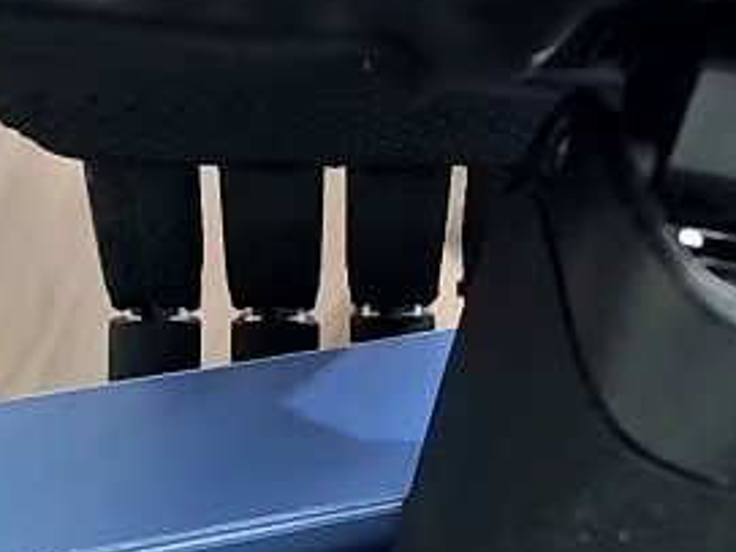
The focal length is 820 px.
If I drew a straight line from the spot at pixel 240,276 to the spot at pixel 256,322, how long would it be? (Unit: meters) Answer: about 0.009 meters
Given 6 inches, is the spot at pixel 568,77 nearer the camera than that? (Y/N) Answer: Y
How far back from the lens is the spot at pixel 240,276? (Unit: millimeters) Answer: about 145 millimeters
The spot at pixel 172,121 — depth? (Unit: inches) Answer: about 4.2 inches
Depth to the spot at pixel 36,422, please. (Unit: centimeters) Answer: about 12.3 centimeters
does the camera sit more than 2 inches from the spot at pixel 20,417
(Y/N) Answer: Y
